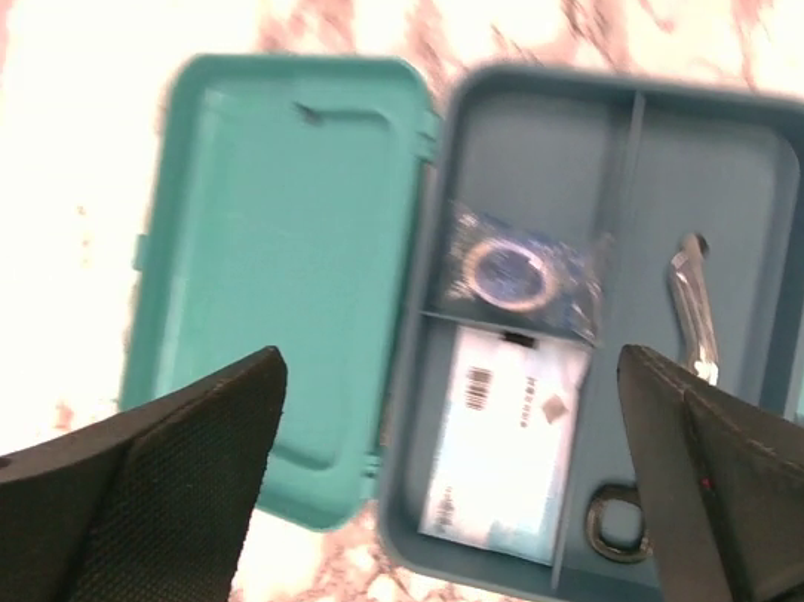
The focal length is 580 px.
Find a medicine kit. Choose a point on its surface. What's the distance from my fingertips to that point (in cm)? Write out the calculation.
Where the fingertips would meet: at (451, 360), depth: about 14.9 cm
Medicine kit: at (450, 276), depth: about 25.1 cm
Forward = object depth - fingertip depth = 25.1 - 14.9 = 10.2 cm
Right of the fingertips: about -0.6 cm
Down from the fingertips: about -2.3 cm
Straight-line distance = sqrt(forward^2 + right^2 + down^2) = sqrt(10.2^2 + (-0.6)^2 + (-2.3)^2) = 10.5 cm
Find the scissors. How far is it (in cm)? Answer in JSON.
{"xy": [687, 279], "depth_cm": 24.8}
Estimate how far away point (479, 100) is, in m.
0.252
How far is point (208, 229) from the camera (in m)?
0.318
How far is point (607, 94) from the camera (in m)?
0.242
